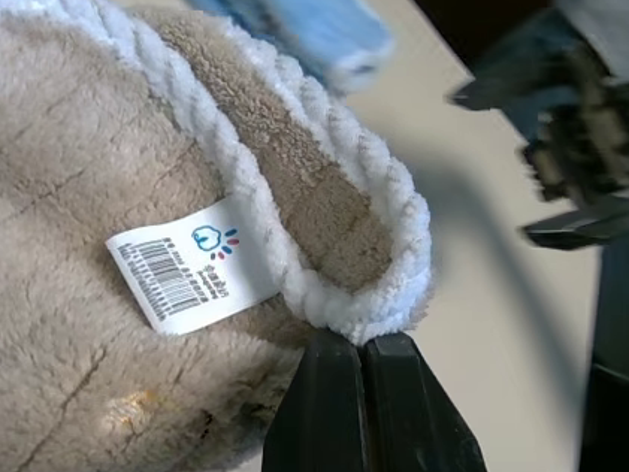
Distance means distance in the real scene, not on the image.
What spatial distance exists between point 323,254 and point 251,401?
0.152ft

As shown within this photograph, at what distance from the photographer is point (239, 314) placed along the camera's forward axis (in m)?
0.17

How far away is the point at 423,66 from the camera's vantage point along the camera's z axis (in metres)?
0.59

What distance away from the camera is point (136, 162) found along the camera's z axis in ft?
0.60

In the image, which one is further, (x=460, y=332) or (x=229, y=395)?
(x=460, y=332)

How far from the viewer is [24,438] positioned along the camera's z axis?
0.478 ft

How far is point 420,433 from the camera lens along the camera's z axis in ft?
0.37

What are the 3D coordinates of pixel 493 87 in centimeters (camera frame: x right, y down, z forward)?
(9.6, -7.9, 32.5)

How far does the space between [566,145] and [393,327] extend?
0.734ft

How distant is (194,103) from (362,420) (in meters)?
0.11

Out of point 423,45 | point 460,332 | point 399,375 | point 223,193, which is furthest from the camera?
point 423,45

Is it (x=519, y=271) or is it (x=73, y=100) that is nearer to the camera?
(x=73, y=100)

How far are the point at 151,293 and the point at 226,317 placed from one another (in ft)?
0.08

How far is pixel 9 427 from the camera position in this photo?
0.477 ft

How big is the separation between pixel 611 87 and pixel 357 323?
22.9cm

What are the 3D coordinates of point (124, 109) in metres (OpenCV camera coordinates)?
(-0.059, -0.039, 0.184)

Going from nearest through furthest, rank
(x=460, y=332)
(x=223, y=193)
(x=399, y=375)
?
(x=399, y=375) < (x=223, y=193) < (x=460, y=332)

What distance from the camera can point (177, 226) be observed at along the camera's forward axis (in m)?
0.18

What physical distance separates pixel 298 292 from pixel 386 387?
4.5 cm

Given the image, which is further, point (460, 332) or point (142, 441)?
point (460, 332)

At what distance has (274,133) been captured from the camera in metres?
0.18

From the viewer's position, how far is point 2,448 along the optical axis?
143 mm

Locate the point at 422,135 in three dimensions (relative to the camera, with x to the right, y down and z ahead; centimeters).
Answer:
(8.8, -8.2, 49.3)
